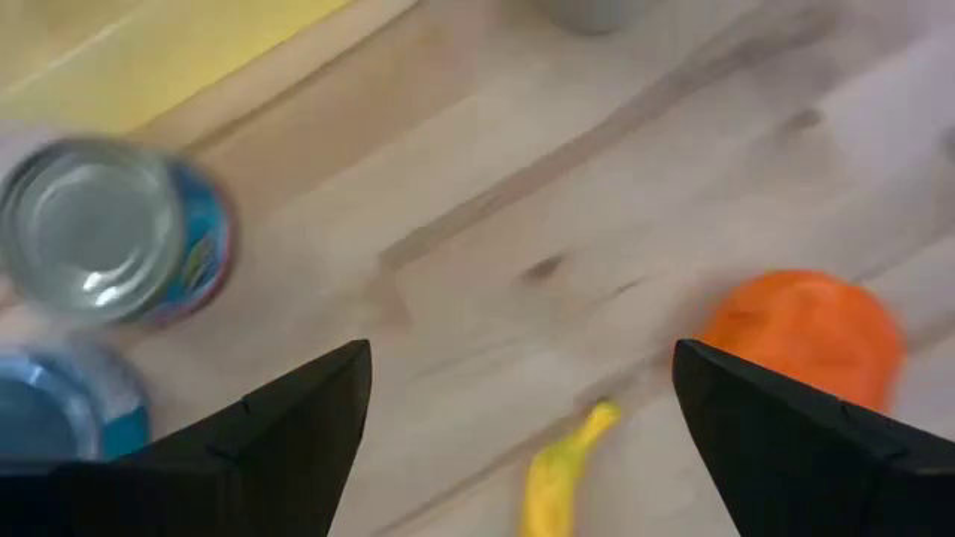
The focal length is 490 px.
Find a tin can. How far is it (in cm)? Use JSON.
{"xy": [117, 225], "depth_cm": 19.7}
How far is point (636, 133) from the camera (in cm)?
23.4
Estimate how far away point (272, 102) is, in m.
0.24
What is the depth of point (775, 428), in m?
0.07
